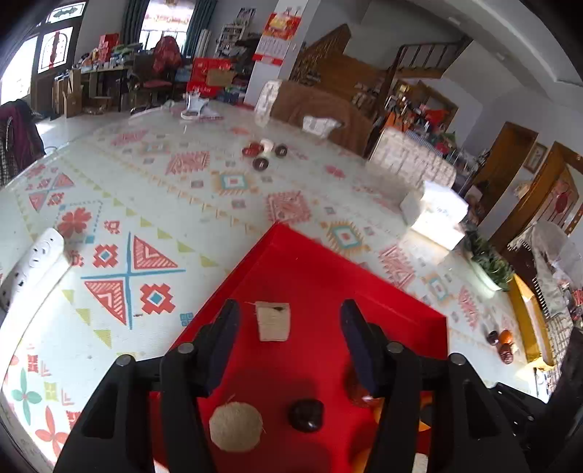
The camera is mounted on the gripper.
Distance of the spot at pixel column 179, row 194 from the lens? A rough figure will do. Spell it out.
Twenty-seven centimetres
Distance of the spot at pixel column 285, row 108 from the lens? A rough figure will do. Spell it out.
Seventy-six centimetres
Distance of the spot at pixel column 127, row 169 from the lens? A rough figure will do. Spell it out.
Twenty-seven centimetres
Distance of the spot at pixel column 290, row 173 from the lens? A rough figure will do. Spell it out.
Forty centimetres
Distance of the spot at pixel column 346, row 366 from the lens? A rough figure will do. Spell it out.
Eighteen centimetres
Distance of the spot at pixel column 250, row 248 from the lens? A rough figure will do. Spell it out.
Twenty-four centimetres
What's the distance from my viewpoint to the spot at pixel column 177, row 257? A rough figure will do. Spell it out.
Twenty centimetres
Roughly how far is the spot at pixel column 177, row 257 from the spot at pixel column 290, row 173 in the actual scene? A rough figure will do. Spell it out.
Twenty-seven centimetres
